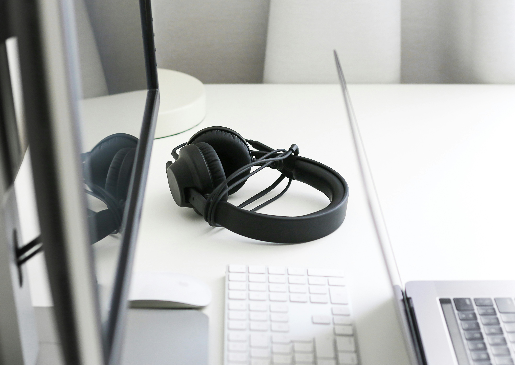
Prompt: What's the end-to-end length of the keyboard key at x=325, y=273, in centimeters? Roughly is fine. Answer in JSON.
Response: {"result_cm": 4}

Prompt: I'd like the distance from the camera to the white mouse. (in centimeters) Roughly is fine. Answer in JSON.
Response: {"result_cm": 61}

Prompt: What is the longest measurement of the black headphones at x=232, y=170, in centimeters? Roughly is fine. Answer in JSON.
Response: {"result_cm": 20}

